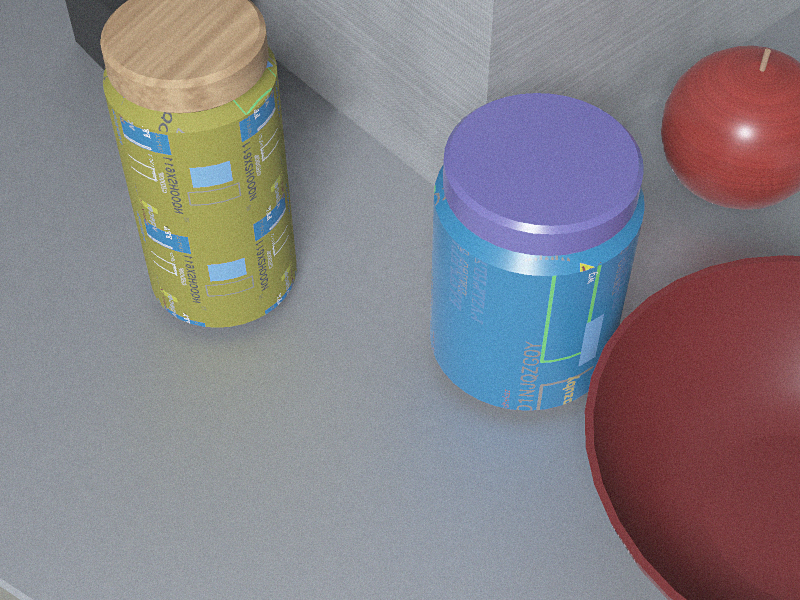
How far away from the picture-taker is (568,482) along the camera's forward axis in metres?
0.477

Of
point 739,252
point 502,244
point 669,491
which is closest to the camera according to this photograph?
point 502,244

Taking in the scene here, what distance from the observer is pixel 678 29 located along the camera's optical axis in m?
0.582

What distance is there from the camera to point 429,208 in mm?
568

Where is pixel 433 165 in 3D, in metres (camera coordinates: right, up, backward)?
(0.015, 0.061, -0.567)

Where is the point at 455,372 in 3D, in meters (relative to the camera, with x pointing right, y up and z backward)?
(0.022, -0.029, -0.492)

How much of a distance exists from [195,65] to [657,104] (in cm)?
27.3

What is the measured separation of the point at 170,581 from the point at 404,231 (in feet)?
0.629

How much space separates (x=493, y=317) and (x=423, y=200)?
0.133m

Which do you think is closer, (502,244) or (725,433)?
(502,244)

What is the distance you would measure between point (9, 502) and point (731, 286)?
0.288 m

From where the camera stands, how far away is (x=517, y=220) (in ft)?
1.364

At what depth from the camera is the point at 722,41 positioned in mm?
622

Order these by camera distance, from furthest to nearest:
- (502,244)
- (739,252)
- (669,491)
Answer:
(739,252)
(669,491)
(502,244)

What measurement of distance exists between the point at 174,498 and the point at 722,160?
0.265 metres

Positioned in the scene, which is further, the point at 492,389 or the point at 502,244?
the point at 492,389

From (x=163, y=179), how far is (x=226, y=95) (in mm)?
44

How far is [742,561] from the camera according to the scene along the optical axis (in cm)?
45.1

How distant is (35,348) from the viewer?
0.517 meters

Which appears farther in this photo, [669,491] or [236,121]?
[669,491]

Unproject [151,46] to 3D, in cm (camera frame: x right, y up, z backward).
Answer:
(-8.6, 8.8, -43.0)

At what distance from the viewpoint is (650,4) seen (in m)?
0.550

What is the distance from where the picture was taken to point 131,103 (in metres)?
0.435
